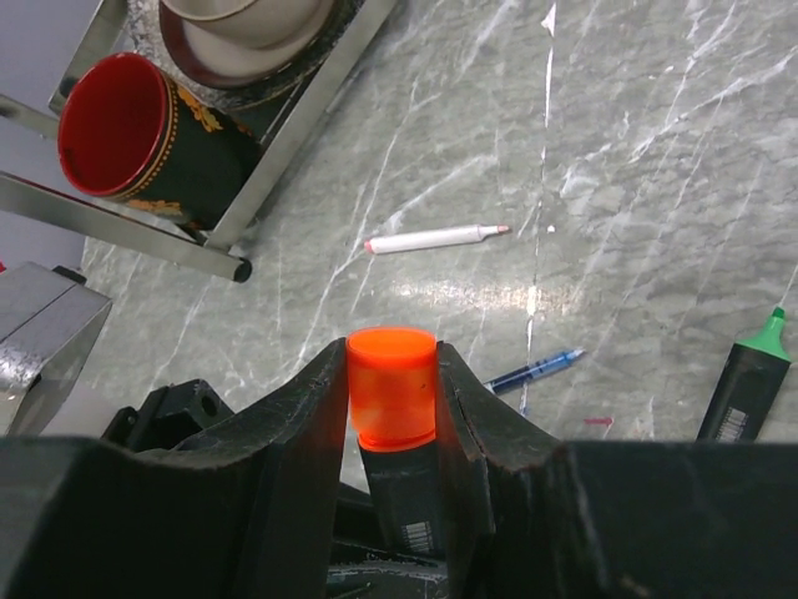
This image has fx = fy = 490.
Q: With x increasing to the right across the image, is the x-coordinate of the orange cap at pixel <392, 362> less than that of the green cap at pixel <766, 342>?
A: Yes.
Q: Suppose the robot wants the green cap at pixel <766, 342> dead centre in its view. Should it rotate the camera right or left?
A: Right.
